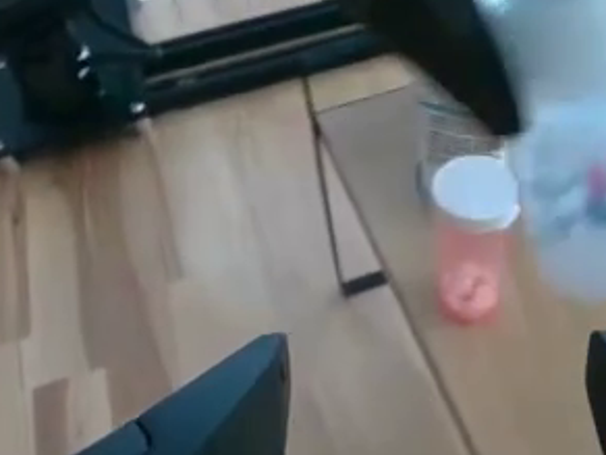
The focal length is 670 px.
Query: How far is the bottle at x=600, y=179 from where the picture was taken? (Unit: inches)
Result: ~5.1 inches
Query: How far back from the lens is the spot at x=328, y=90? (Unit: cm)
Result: ~55.7 centimetres
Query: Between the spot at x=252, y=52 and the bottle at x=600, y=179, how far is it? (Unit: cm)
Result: ~48.9 centimetres
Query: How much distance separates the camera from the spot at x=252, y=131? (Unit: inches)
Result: ~21.2 inches
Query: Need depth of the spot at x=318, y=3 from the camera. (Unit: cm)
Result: ~60.7 centimetres
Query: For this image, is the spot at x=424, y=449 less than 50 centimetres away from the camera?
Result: yep
